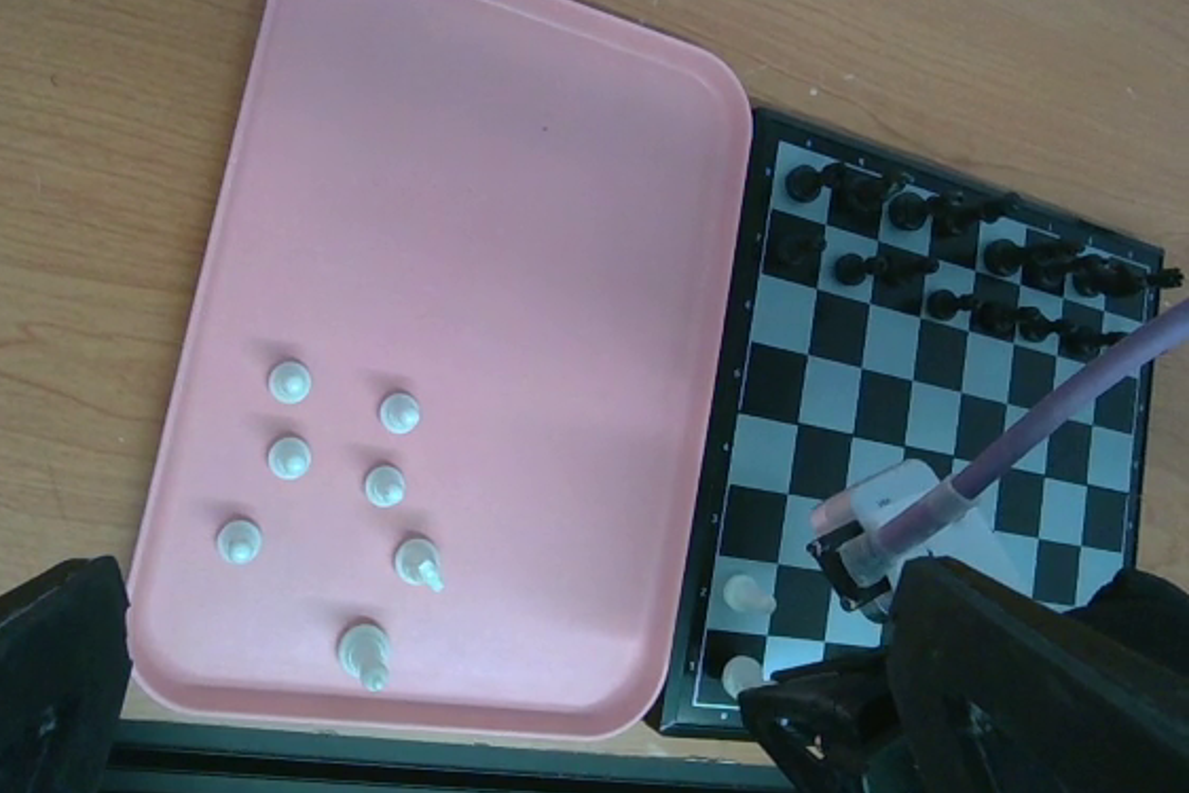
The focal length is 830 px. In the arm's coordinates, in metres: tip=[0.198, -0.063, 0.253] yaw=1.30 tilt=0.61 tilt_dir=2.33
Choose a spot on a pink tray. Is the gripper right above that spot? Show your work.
Pink tray: at (481, 195)
Going straight down, the gripper lands at: (303, 449)
Error right in the picture ≈ 0.072 m
Error up in the picture ≈ 0.104 m
Picture right, in the arm's axes = (cos(yaw), sin(yaw)) = (cos(1.30), sin(1.30)) = (0.267, 0.964)
Picture up, in the arm's axes = (-sin(yaw), cos(yaw)) = (-0.964, 0.267)
Move = error right * picture right + error up * picture up = 0.072 * (0.267, 0.964) + 0.104 * (-0.964, 0.267) = (-0.081, 0.097) m
Target = tip + move = (0.198, -0.063) + (-0.081, 0.097) = (0.117, 0.034) m
Length of the move = sqrt((-0.081)^2 + 0.097^2) = 0.126 m
Lined up (within 0.02 m)? 0.126 >= 0.02, so no
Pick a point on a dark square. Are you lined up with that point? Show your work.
Dark square: at (773, 390)
Going straight down, the gripper lands at: (303, 449)
Error right in the picture ≈ 0.207 m
Error up in the picture ≈ 0.021 m
Picture right, in the arm's axes = (cos(yaw), sin(yaw)) = (cos(1.30), sin(1.30)) = (0.267, 0.964)
Picture up, in the arm's axes = (-sin(yaw), cos(yaw)) = (-0.964, 0.267)
Move = error right * picture right + error up * picture up = 0.207 * (0.267, 0.964) + 0.021 * (-0.964, 0.267) = (0.035, 0.205) m
Target = tip + move = (0.198, -0.063) + (0.035, 0.205) = (0.233, 0.142) m
Length of the move = sqrt(0.035^2 + 0.205^2) = 0.208 m
Lined up (within 0.02 m)? 0.208 >= 0.02, so no
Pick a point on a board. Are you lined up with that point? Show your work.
Board: at (838, 385)
Going straight down, the gripper lands at: (303, 449)
Error right in the picture ≈ 0.244 m
Error up in the picture ≈ 0.023 m
Picture right, in the arm's axes = (cos(yaw), sin(yaw)) = (cos(1.30), sin(1.30)) = (0.267, 0.964)
Picture up, in the arm's axes = (-sin(yaw), cos(yaw)) = (-0.964, 0.267)
Move = error right * picture right + error up * picture up = 0.244 * (0.267, 0.964) + 0.023 * (-0.964, 0.267) = (0.043, 0.241) m
Target = tip + move = (0.198, -0.063) + (0.043, 0.241) = (0.241, 0.178) m
Length of the move = sqrt(0.043^2 + 0.241^2) = 0.245 m
Lined up (within 0.02 m)? 0.245 >= 0.02, so no
